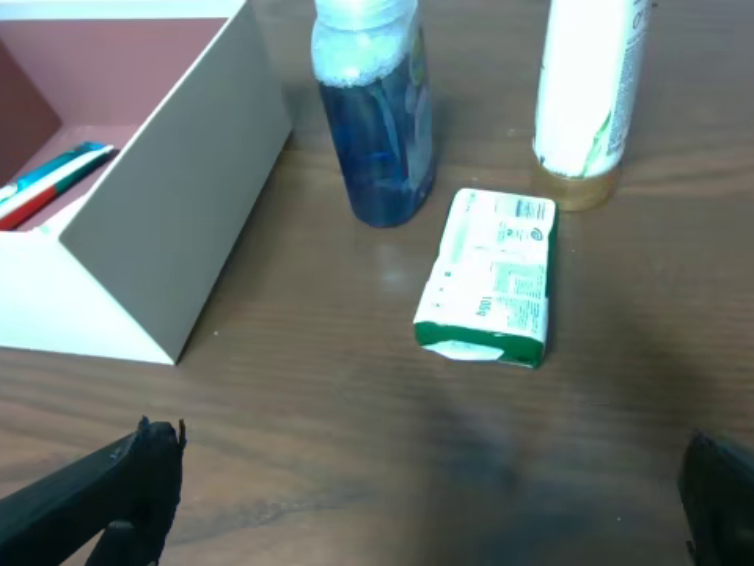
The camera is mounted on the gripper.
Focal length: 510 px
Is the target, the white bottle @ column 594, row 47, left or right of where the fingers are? right
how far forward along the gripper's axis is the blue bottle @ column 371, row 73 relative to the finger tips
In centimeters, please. 16.6
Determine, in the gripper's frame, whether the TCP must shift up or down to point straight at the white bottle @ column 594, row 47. up
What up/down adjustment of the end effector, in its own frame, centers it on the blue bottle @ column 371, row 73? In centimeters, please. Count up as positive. 6.2
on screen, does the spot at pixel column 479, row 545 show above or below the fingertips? below
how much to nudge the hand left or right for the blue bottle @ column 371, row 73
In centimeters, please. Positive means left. 2.5
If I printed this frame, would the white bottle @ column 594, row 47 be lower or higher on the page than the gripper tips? higher
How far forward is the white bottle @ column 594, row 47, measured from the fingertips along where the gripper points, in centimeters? 16.9
